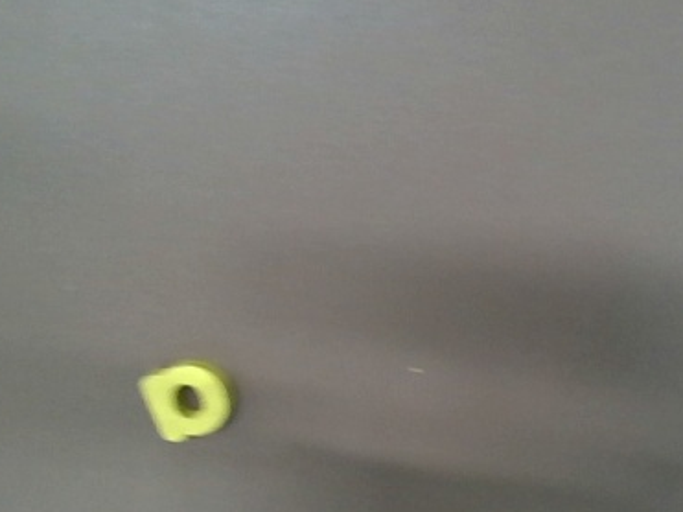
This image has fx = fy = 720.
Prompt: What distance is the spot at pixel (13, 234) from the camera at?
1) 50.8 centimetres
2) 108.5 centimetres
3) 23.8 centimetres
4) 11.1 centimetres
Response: 3) 23.8 centimetres

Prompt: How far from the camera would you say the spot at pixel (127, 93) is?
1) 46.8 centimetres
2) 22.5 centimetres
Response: 2) 22.5 centimetres

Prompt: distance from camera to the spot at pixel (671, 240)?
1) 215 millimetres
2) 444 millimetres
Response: 1) 215 millimetres

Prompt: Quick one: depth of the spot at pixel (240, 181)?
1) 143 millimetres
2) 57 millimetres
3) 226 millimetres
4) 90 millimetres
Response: 3) 226 millimetres

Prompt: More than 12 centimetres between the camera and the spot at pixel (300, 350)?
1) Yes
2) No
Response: 1) Yes

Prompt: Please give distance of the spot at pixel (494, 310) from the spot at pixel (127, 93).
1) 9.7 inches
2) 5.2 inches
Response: 2) 5.2 inches

